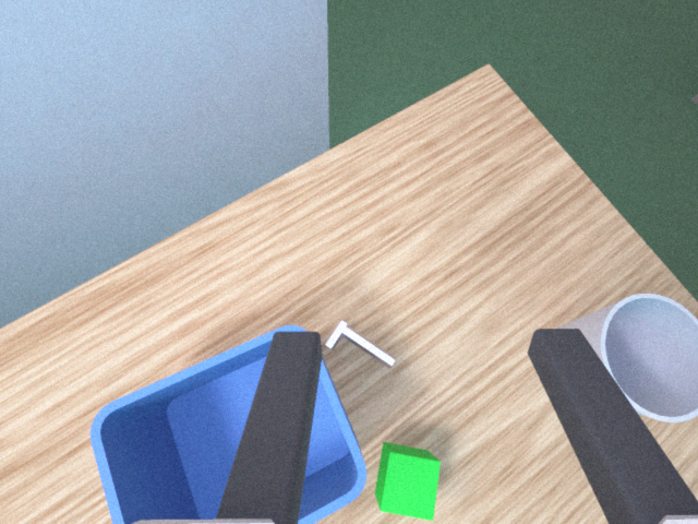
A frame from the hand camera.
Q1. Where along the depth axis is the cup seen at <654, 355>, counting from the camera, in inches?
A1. 10.1

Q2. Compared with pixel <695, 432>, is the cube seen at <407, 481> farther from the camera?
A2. No.

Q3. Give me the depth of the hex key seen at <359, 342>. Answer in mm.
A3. 292

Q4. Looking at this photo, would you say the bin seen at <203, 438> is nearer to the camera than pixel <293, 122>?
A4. Yes.

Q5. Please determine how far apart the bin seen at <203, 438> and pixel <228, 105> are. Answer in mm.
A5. 616

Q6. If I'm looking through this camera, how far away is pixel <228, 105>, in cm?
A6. 70.4

